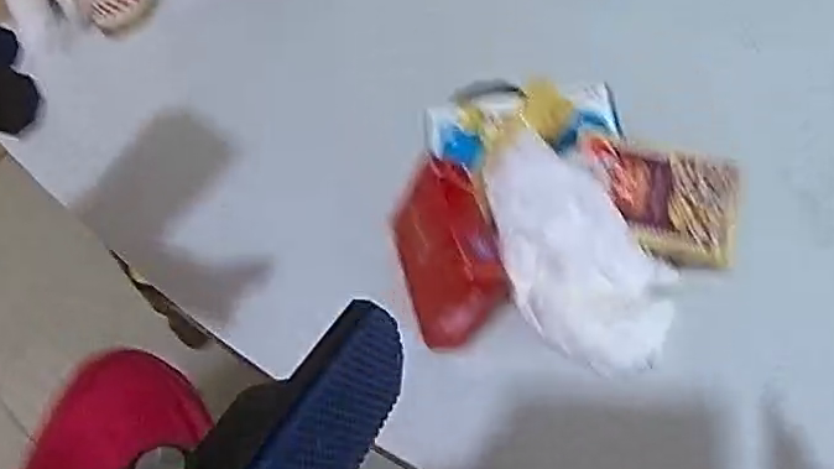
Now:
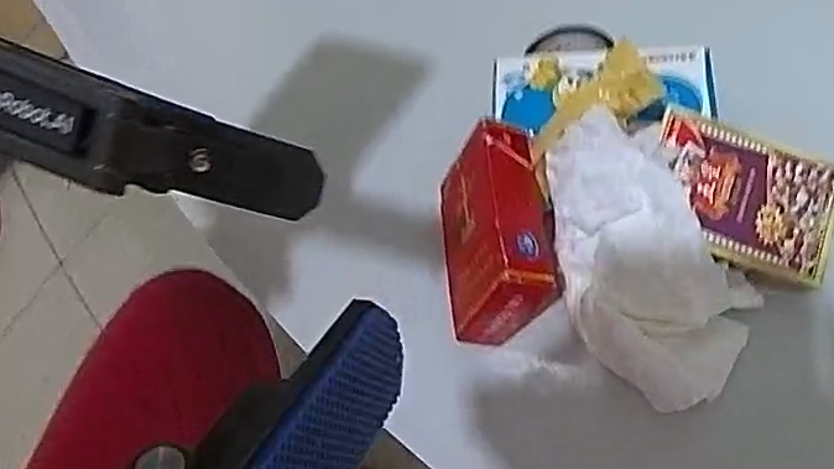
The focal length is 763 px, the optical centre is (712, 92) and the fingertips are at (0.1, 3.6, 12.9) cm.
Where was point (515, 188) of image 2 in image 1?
[461, 210]
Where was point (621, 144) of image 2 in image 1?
[550, 161]
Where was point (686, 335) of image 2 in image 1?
[623, 309]
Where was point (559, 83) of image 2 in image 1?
[485, 126]
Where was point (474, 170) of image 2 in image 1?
[424, 198]
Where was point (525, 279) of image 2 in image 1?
[480, 278]
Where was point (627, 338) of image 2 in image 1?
[573, 319]
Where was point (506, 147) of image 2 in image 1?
[450, 176]
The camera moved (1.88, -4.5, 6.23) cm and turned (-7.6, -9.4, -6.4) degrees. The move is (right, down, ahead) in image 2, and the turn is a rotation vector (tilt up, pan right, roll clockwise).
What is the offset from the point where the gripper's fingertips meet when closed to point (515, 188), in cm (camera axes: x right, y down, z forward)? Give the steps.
In image 1: (461, 210)
Lens distortion: small
Corrected for the turn = (461, 210) rotated by (7.6, 9.4, 6.4) degrees = (590, 85)
Parallax in y = 85 - 188 = -103 px
Pixels from centre = 85 - 92 = -7 px
Depth = (focal length · move down - pixels from centre · move ahead) / parallax = (763 · (-4.5) - (-7) · 6.23) / (-103) = (-3433.5 - (-43.61)) / (-103) = -3389.89 / (-103) = 32.9 cm
Right of the camera ≈ -8.8 cm
Down from the camera ≈ 4.3 cm
Offset = (right, down, depth) - fingertips = (-8.8, 4.3, 32.9) - (0.1, 3.6, 12.9) = (-8.9, 0.7, 20.0) cm
Between the fingers? no
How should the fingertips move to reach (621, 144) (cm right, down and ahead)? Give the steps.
In image 1: (550, 161)
Lens distortion: small
Corrected for the turn = (550, 161) rotated by (7.6, 9.4, 6.4) degrees = (677, 48)
Parallax in y = 48 - 144 = -96 px
Pixels from centre = 48 - 92 = -44 px
Depth = (focal length · move down - pixels from centre · move ahead) / parallax = (763 · (-4.5) - (-44) · 6.23) / (-96) = (-3433.5 - (-274.12)) / (-96) = -3159.38 / (-96) = 32.9 cm
Right of the camera = (x - centre x) · depth / focal length = (621 - 712) · 32.9 / 763 = -3.9 cm
Down from the camera = (y - centre y) · depth / focal length = (144 - 92) · 32.9 / 763 = 2.2 cm
Offset = (right, down, depth) - fingertips = (-3.9, 2.2, 32.9) - (0.1, 3.6, 12.9) = (-4.0, -1.4, 20.0) cm
Between the fingers? no
